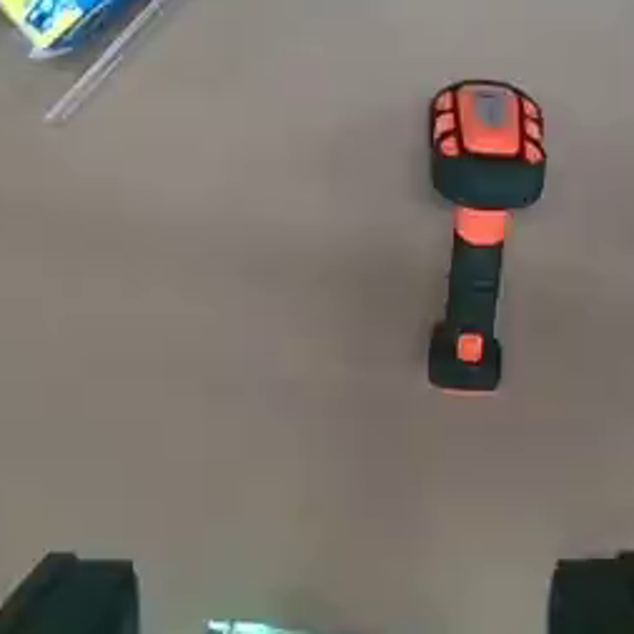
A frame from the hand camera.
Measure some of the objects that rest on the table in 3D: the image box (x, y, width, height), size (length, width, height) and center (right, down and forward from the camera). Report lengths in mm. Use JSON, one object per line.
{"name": "orange black barcode scanner", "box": [429, 80, 117, 313], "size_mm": [190, 68, 89], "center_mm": [106, -52, 619]}

